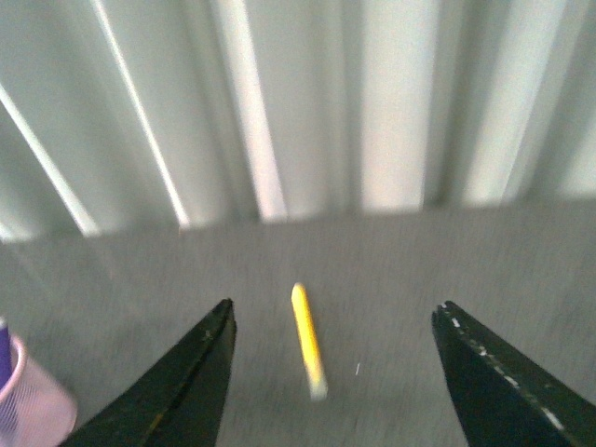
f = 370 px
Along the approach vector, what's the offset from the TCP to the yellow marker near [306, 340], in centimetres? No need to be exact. 20cm
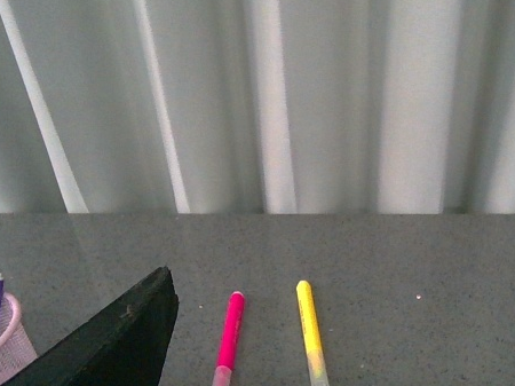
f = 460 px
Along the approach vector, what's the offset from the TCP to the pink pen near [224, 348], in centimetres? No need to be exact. 22cm
